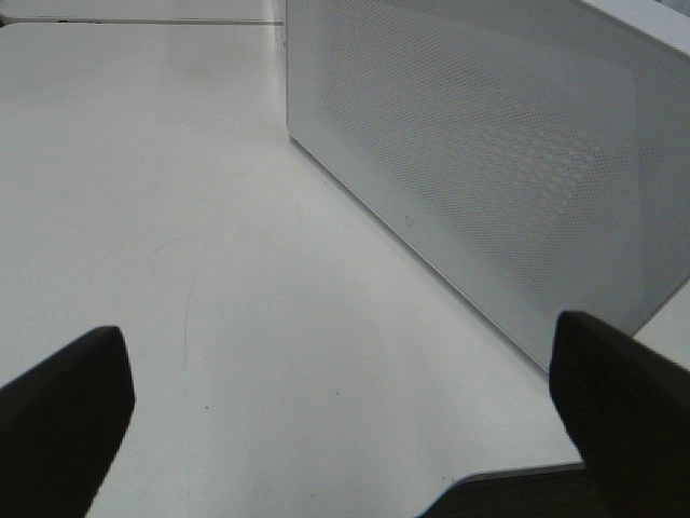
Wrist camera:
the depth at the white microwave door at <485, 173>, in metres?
0.343 m or so.

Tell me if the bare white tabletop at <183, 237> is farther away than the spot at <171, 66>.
no

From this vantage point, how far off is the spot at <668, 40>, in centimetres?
Its depth is about 22.3 cm.

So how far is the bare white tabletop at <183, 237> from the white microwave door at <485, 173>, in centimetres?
Somewhere around 26.0 cm.

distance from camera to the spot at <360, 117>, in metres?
0.425 m.

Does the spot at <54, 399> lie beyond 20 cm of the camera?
no

